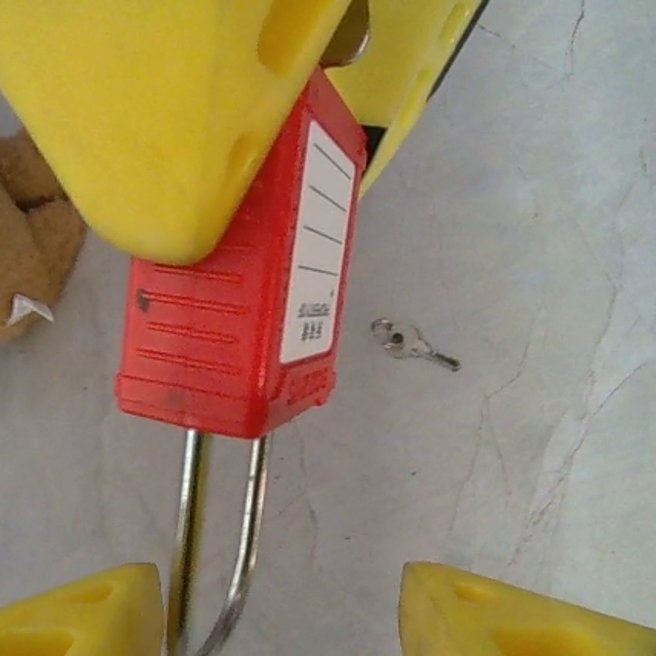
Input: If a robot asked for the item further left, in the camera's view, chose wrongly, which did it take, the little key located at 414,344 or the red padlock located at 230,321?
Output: the little key
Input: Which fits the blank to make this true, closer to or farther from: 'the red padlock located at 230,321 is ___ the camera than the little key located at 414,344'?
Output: closer to
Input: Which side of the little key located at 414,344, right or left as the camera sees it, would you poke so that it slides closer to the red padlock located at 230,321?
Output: right
